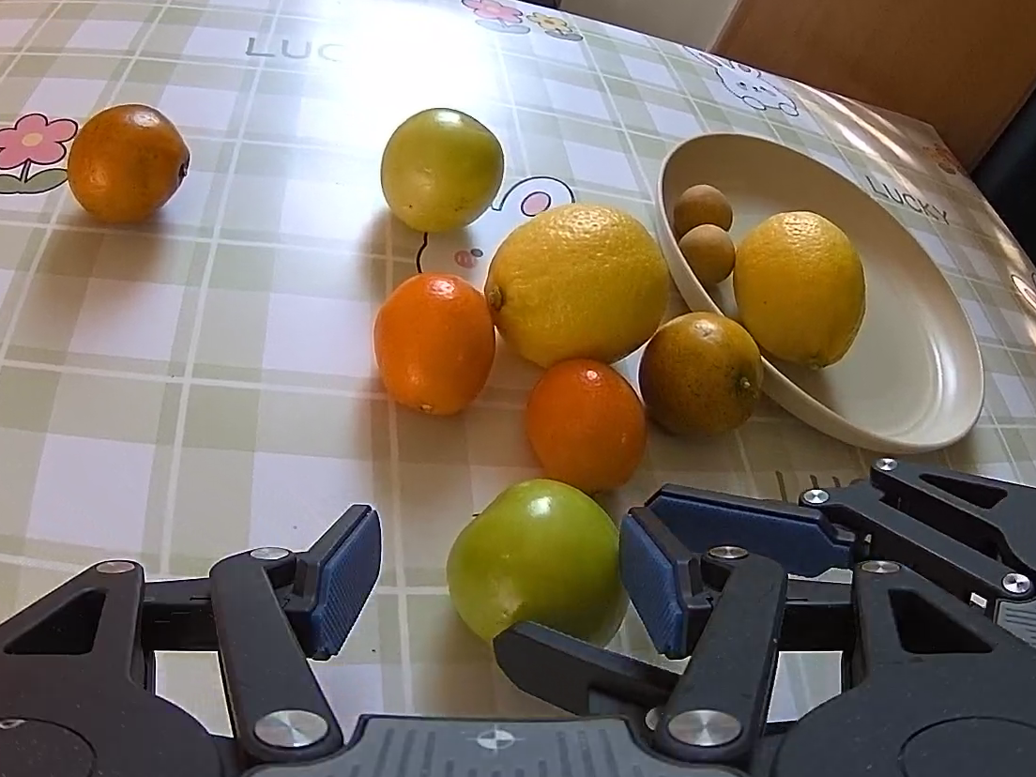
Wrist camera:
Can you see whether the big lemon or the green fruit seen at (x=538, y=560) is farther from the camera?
Between the big lemon and the green fruit seen at (x=538, y=560), the object deeper in the scene is the big lemon.

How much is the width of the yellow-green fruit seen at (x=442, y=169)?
The estimated width of the yellow-green fruit seen at (x=442, y=169) is 4.4 centimeters.

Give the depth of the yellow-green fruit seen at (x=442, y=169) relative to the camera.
The depth of the yellow-green fruit seen at (x=442, y=169) is 23.7 centimeters.

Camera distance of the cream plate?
From the viewpoint of this photo, the cream plate is 30.2 centimeters away.

